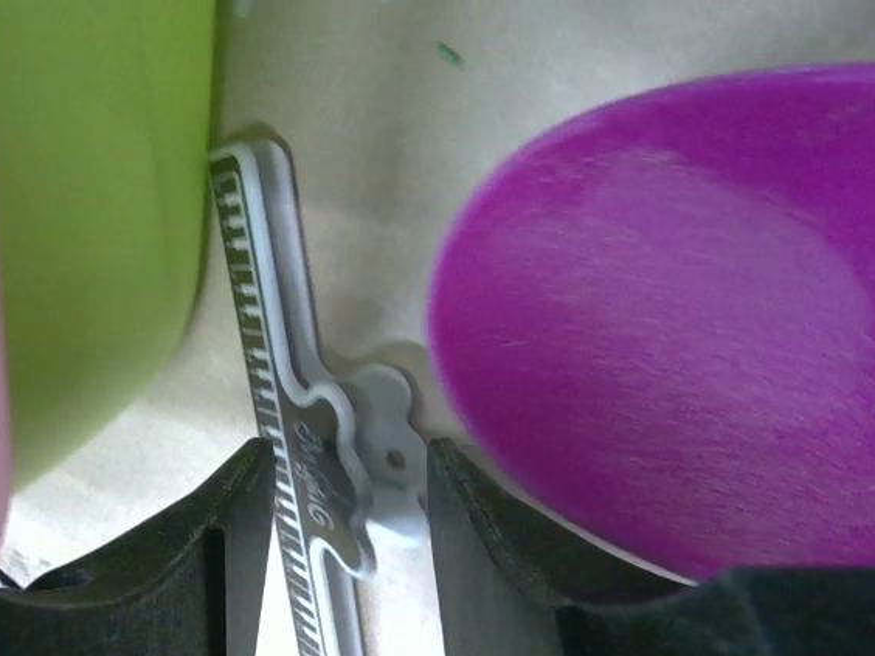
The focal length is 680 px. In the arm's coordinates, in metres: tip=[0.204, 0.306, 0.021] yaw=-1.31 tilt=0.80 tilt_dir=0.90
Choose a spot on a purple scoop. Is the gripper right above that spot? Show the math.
Purple scoop: at (776, 430)
Where the gripper would land: (376, 435)
Gap right in the image ≈ 0.080 m
Gap up in the image ≈ 0.019 m
Image right, in the arm's axes = (cos(yaw), sin(yaw)) = (cos(-1.31), sin(-1.31)) = (0.258, -0.966)
Image up, in the arm's axes = (-sin(yaw), cos(yaw)) = (0.966, 0.258)
Move = gap right × image right + gap up × image up = 0.080 × (0.258, -0.966) + 0.019 × (0.966, 0.258) = (0.039, -0.072) m
New position = tip + move = (0.204, 0.306) + (0.039, -0.072) = (0.243, 0.234) m
Distance to move = √(0.039² + (-0.072)²) = 0.082 m
Lined up (within 0.02 m)? 0.082 ≥ 0.02, so no
